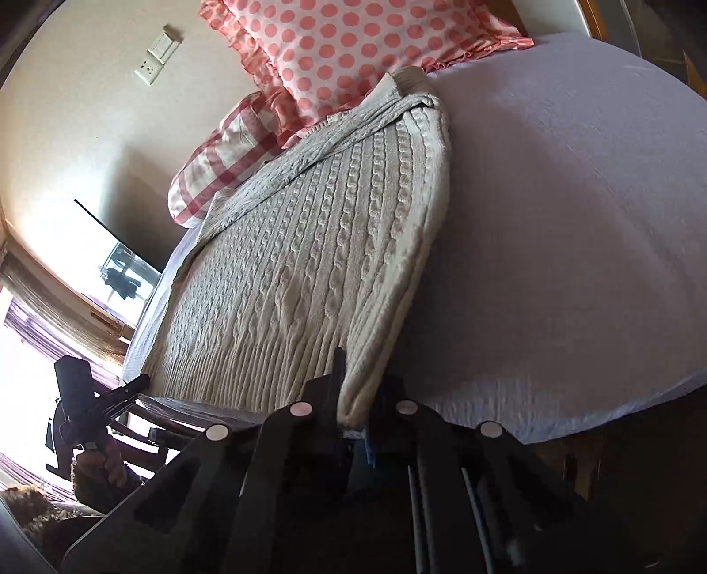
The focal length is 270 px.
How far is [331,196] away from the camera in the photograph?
0.24 m

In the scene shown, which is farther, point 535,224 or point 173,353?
point 173,353

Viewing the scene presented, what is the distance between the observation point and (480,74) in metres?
0.24

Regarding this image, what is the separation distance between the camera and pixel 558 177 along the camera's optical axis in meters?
0.11

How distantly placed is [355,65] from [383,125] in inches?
8.70

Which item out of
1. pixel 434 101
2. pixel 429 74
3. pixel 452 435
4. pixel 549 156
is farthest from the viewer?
pixel 429 74

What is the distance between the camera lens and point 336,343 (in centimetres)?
13.7

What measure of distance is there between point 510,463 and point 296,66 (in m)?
0.56

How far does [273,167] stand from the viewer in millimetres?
414

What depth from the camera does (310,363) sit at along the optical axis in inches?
5.48

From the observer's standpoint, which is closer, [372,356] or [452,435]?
[452,435]

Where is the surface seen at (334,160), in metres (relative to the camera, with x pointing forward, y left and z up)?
(0.285, 0.020, 0.144)

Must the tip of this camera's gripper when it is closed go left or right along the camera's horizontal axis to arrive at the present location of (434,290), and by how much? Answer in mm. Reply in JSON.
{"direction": "right", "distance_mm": 37}

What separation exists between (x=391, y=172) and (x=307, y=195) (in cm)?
10.5

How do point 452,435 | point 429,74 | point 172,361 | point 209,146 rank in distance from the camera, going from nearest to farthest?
point 452,435, point 172,361, point 429,74, point 209,146

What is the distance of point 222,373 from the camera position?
0.603ft

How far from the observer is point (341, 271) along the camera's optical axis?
16.6cm

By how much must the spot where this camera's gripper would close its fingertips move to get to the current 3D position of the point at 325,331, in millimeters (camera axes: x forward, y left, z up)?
(18, 16, 12)

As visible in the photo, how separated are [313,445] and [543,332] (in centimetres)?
9.0

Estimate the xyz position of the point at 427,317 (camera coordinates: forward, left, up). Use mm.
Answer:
(119, -33, -13)

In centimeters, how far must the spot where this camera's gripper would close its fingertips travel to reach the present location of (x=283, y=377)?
4.5

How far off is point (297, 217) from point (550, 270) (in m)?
0.22

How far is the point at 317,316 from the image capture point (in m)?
0.16

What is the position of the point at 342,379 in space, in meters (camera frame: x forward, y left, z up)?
(0.092, 0.004, -0.033)

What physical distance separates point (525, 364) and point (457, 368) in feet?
0.09

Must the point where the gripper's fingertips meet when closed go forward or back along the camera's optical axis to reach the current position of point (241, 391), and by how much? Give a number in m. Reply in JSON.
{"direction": "forward", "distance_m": 0.030}

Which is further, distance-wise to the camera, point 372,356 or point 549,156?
point 549,156
